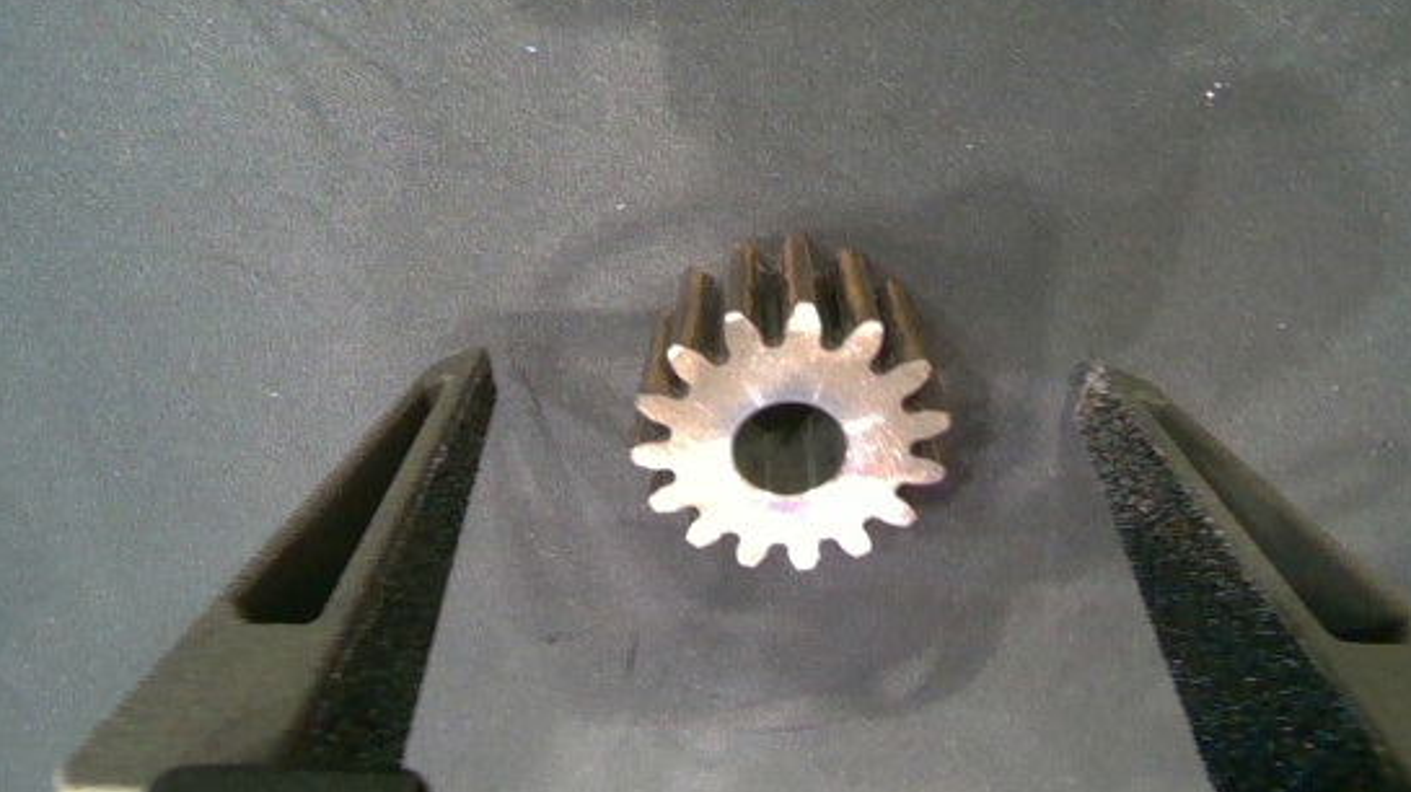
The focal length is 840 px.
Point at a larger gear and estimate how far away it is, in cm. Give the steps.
Location: (788, 425)
Edges: (641, 389), (948, 418)
Span in the image = sqrt((948 - 641)**2 + (418 - 389)**2) = 308 px
Real span ~ 3.9 cm
Depth = focal length * real span / span in the image = 840 * 3.9 / 308 = 10.6 cm
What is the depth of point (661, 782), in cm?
18.9
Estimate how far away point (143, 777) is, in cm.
6.4
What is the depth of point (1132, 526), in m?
0.110
